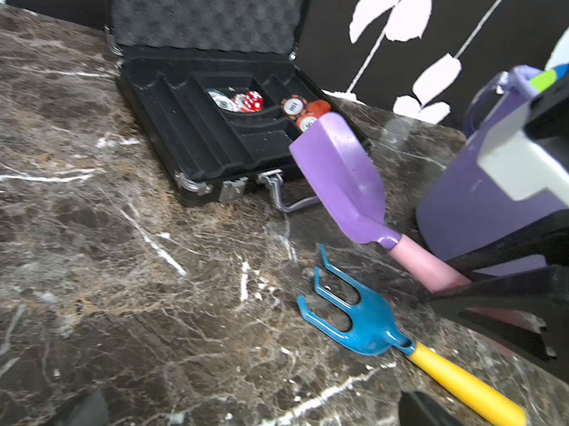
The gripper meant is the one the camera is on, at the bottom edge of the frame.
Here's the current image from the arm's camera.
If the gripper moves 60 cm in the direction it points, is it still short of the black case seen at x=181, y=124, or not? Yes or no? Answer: no
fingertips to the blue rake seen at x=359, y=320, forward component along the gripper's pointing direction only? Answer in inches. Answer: 6.0 in
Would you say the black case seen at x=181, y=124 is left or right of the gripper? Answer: left
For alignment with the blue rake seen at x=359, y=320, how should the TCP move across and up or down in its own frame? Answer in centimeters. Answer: 10.0 cm right and 10.4 cm down
